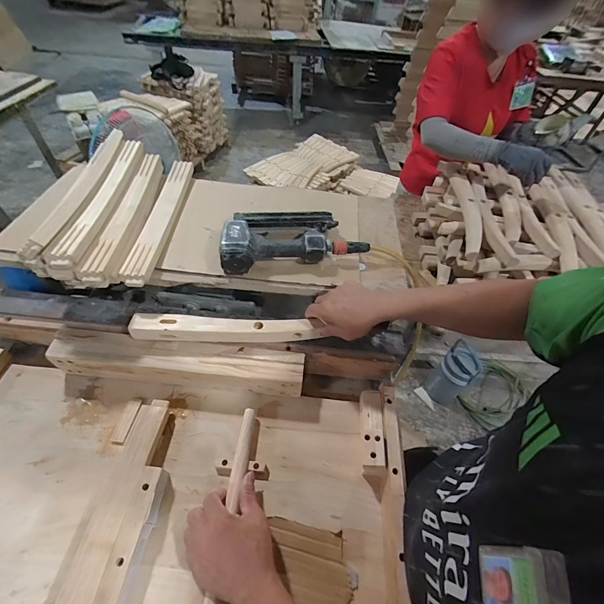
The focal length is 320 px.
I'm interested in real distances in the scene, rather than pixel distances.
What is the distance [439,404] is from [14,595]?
5.006 ft

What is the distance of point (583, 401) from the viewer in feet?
0.755

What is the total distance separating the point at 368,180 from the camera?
2422 mm

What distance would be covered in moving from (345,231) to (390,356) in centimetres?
28.9

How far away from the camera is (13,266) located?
604mm

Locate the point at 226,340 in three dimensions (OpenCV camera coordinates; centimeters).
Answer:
(-13.6, 7.1, 57.9)

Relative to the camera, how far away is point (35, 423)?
54.6 cm

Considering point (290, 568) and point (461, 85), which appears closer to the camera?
point (290, 568)

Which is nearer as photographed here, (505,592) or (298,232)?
(505,592)

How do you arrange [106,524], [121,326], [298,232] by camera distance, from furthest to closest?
[298,232]
[121,326]
[106,524]

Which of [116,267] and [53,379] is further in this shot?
[53,379]

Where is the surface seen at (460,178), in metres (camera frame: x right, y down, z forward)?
(0.476, -0.369, 0.954)

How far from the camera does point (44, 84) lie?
4.486 feet

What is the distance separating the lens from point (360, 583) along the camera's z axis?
0.435 m

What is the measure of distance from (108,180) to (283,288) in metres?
0.428

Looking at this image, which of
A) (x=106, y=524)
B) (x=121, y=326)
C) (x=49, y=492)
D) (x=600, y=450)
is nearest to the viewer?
(x=600, y=450)

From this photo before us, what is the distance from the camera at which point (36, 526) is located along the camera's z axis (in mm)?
458

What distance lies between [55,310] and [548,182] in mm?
1327

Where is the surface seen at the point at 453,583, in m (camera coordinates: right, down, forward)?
(0.144, 0.267, 0.293)

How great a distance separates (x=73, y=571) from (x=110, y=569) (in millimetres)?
47

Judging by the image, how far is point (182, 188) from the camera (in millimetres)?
746

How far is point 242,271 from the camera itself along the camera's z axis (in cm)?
59.3

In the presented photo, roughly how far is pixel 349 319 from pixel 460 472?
249 millimetres
